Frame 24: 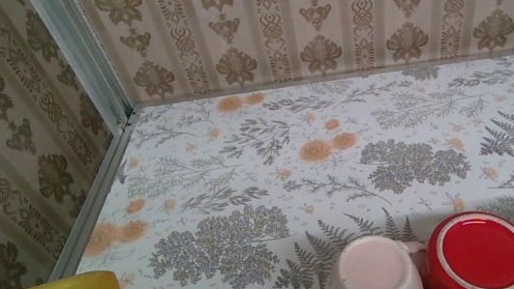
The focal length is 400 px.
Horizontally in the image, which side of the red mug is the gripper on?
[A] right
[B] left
B
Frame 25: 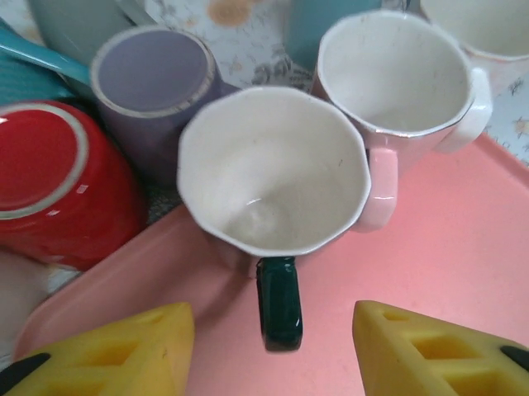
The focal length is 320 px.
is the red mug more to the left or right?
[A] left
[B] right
A
